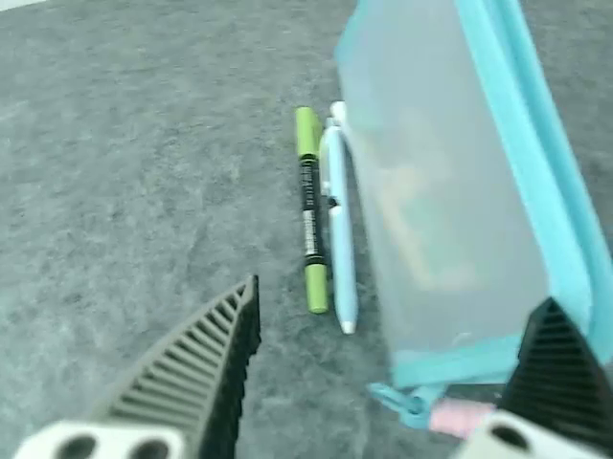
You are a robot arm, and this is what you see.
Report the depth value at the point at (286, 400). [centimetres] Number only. 21.3
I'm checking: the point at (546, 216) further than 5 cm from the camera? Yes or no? yes
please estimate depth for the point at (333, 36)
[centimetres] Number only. 34.9
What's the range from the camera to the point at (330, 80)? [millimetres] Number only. 324
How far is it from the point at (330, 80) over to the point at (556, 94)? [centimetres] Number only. 16.2
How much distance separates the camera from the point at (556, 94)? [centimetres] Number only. 31.3
